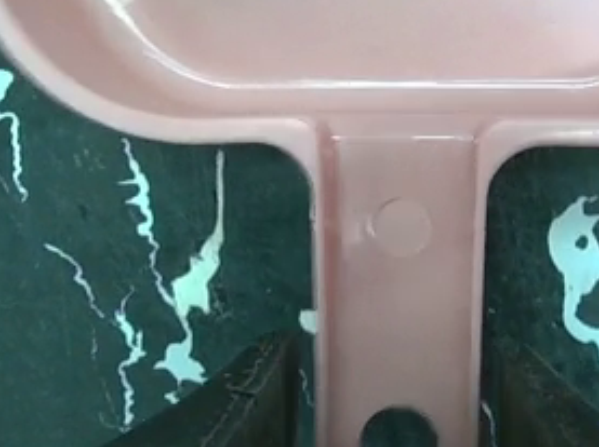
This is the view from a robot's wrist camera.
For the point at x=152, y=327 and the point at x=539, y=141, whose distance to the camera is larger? the point at x=152, y=327
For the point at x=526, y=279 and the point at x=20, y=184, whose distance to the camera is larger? the point at x=20, y=184
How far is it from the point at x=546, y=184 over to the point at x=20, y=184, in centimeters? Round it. approx. 11 centimeters
